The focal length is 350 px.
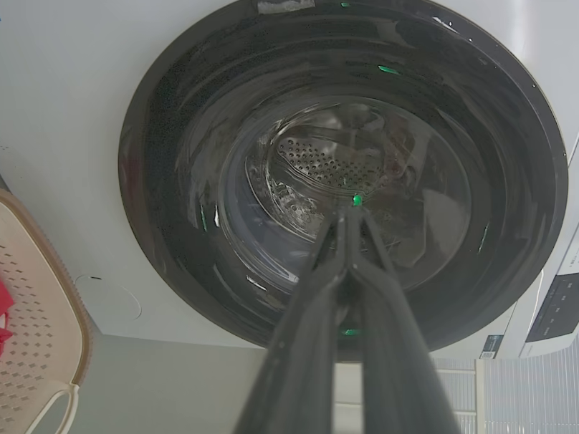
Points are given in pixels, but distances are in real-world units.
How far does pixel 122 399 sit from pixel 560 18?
0.975 metres

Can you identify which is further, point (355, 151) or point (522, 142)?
point (355, 151)

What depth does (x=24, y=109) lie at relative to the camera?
45.8cm

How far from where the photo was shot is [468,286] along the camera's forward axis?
1.407 feet

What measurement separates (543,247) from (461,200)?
0.361 feet

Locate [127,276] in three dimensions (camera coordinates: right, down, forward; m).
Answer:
(-0.243, 0.089, 0.593)

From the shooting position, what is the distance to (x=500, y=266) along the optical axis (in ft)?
1.299

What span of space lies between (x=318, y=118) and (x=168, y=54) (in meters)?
0.161

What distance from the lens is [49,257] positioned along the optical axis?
46.3 centimetres

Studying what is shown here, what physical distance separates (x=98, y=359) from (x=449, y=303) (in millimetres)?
648

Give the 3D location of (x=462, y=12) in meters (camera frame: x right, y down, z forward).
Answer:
(0.150, -0.181, 0.276)

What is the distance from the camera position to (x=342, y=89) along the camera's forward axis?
341mm

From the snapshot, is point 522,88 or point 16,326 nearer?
point 522,88

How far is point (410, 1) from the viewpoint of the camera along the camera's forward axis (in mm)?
274

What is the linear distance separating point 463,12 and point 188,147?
0.306 metres

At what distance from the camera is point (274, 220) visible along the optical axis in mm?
519

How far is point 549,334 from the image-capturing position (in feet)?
1.711

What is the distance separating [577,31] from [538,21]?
0.041 meters

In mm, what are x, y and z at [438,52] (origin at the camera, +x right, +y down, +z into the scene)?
(131, -147, 287)

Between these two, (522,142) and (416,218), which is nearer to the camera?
(522,142)

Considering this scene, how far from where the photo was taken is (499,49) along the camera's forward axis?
0.274m
